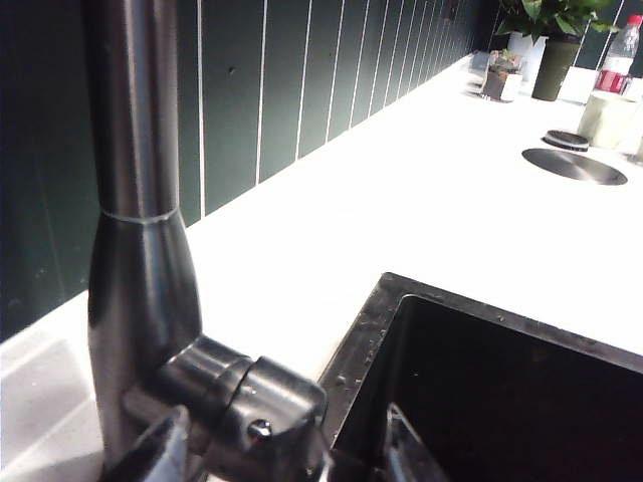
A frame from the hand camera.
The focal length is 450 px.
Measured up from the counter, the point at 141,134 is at 17.4 cm.
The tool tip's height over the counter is 13.9 cm.
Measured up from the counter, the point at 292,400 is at 9.6 cm.
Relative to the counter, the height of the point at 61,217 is 10.5 cm.
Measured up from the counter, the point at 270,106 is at 12.2 cm.
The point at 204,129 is 12.3 cm above the counter.
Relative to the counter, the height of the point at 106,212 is 14.7 cm.
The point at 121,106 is 18.2 cm above the counter.
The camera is 22.0 cm above the counter.
